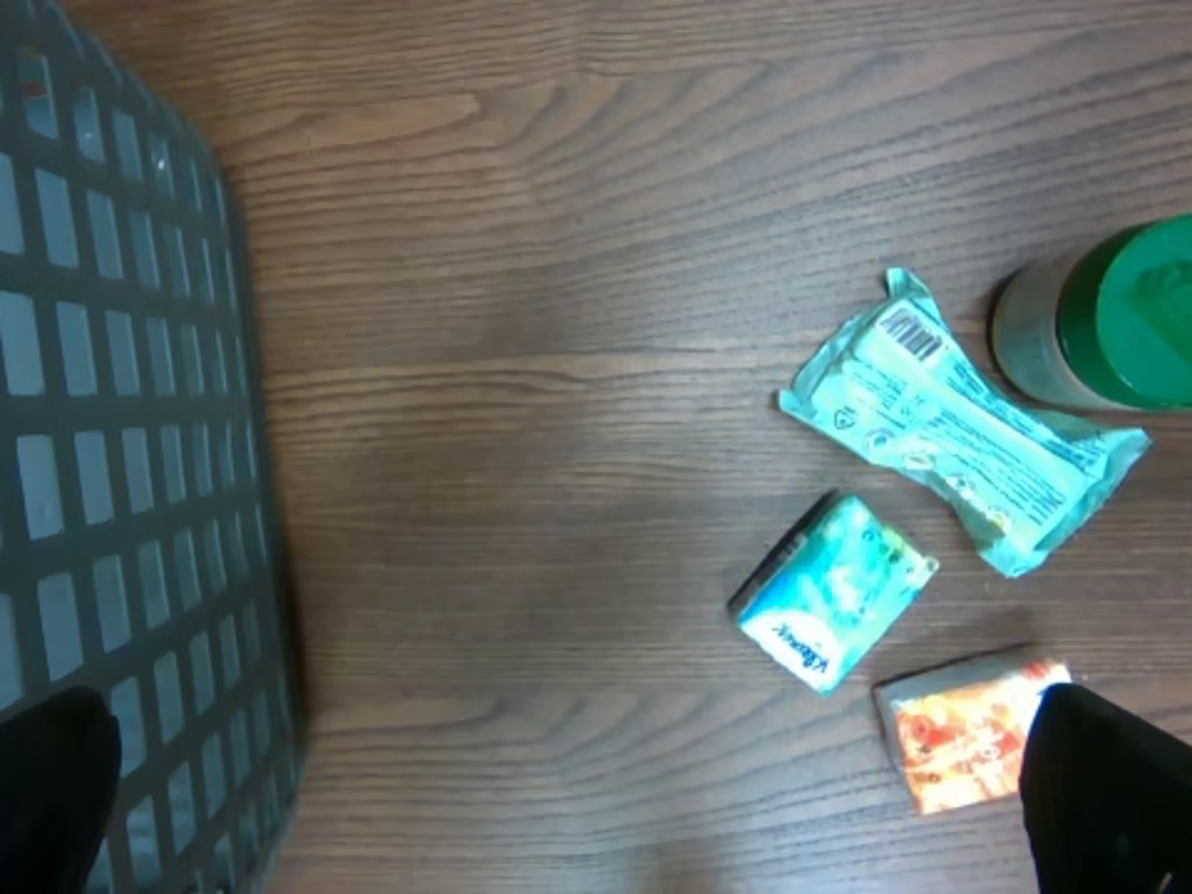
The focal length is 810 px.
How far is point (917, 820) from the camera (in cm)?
37.2
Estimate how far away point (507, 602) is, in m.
0.39
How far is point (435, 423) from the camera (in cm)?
38.4
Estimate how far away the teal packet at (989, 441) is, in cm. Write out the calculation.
True size ~ 12.4 cm
Opposite edges: (839, 330), (1091, 516)
Size in the image = sqrt((1091 - 839)**2 + (516 - 330)**2) = 313 px
Distance = focal length * true size / size in the image = 810 * 12.4 / 313 = 32.1 cm
